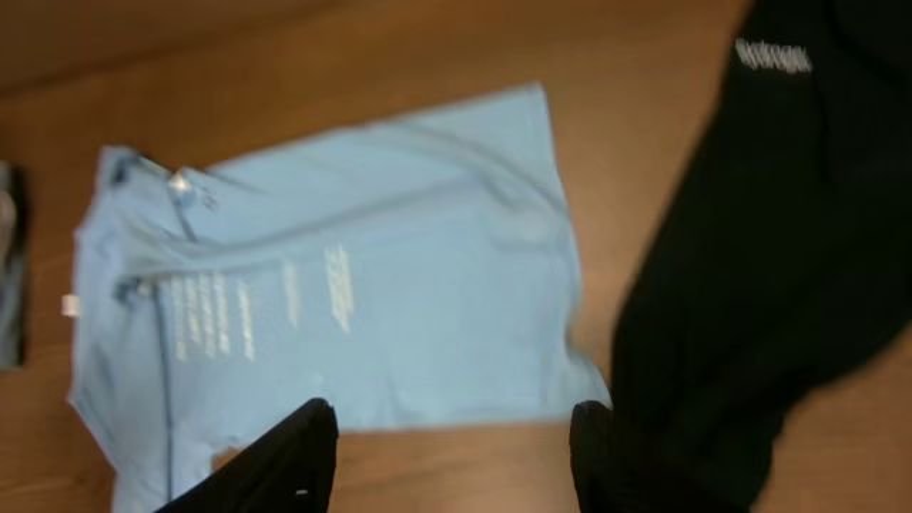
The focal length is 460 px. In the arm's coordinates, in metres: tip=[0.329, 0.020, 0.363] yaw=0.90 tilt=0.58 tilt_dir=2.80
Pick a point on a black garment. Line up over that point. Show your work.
Black garment: pixel (767, 305)
Where the gripper would land: (531, 335)
Gap right in the image ≈ 0.207 m
Gap up in the image ≈ 0.030 m
Image right, in the arm's axes = (cos(yaw), sin(yaw)) = (cos(0.90), sin(0.90)) = (0.622, 0.783)
Image up, in the arm's axes = (-sin(yaw), cos(yaw)) = (-0.783, 0.622)
Move = gap right × image right + gap up × image up = 0.207 × (0.622, 0.783) + 0.030 × (-0.783, 0.622) = (0.105, 0.181) m
New position = tip + move = (0.329, 0.020) + (0.105, 0.181) = (0.434, 0.201) m
Length of the move = √(0.105² + 0.181²) = 0.209 m
Lined up before the move (within 0.02 m)? 0.209 ≥ 0.02, so no
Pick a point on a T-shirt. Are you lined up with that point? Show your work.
T-shirt: pixel (344, 270)
Where the gripper would land: (531, 335)
Gap right in the image ≈ -0.207 m
Gap up in the image ≈ 0.067 m
Image right, in the arm's axes = (cos(yaw), sin(yaw)) = (cos(0.90), sin(0.90)) = (0.622, 0.783)
Image up, in the arm's axes = (-sin(yaw), cos(yaw)) = (-0.783, 0.622)
Move = gap right × image right + gap up × image up = -0.207 × (0.622, 0.783) + 0.067 × (-0.783, 0.622) = (-0.181, -0.120) m
New position = tip + move = (0.329, 0.020) + (-0.181, -0.120) = (0.148, -0.100) m
Length of the move = √((-0.181)² + (-0.120)²) = 0.217 m
Lined up (within 0.02 m)? 0.217 ≥ 0.02, so no
